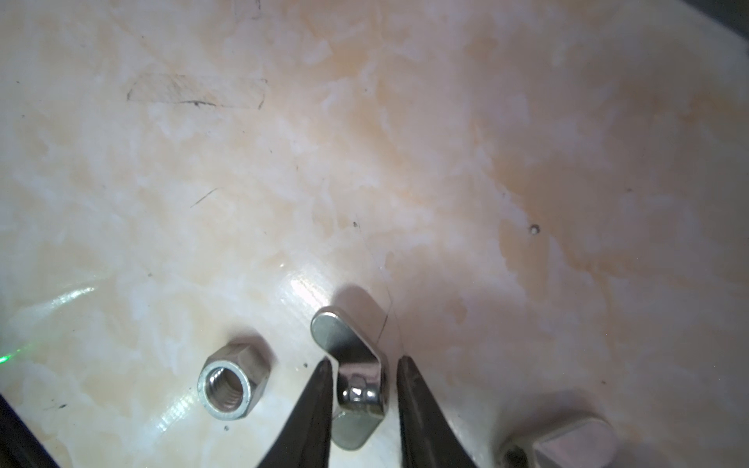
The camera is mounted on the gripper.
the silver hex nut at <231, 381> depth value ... 110 millimeters
